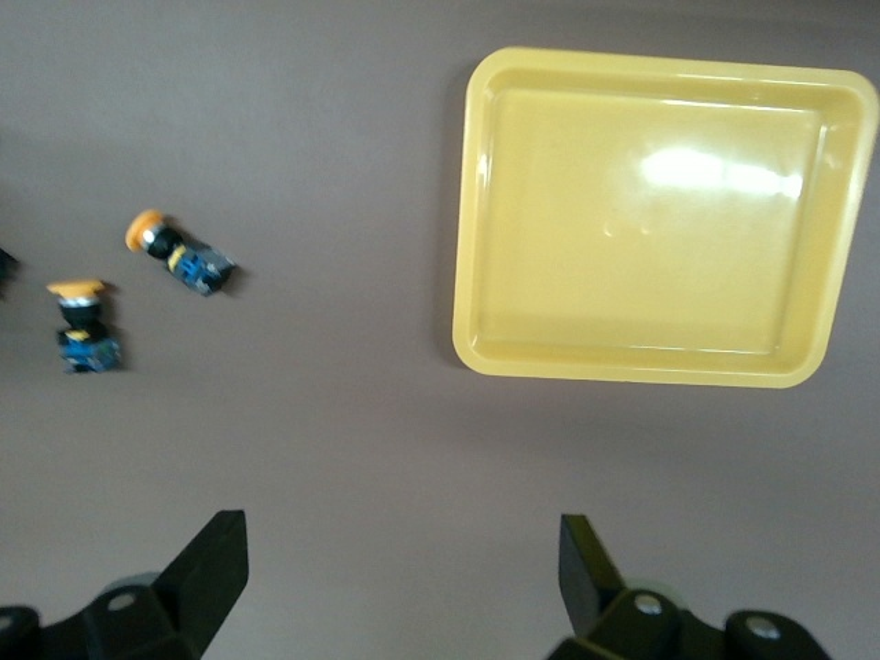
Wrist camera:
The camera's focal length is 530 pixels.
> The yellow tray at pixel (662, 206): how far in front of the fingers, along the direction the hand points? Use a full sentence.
The yellow tray lies ahead of the gripper tips, along the gripper axis, by 315 mm.
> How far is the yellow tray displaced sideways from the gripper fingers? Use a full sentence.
The side offset from the fingertips to the yellow tray works out to 205 mm to the right.
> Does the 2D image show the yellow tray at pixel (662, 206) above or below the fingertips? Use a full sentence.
In the 2D image, the yellow tray at pixel (662, 206) is above the fingertips.
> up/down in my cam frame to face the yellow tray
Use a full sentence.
Seen from the hand camera, aiming at the yellow tray calls for a shift up.
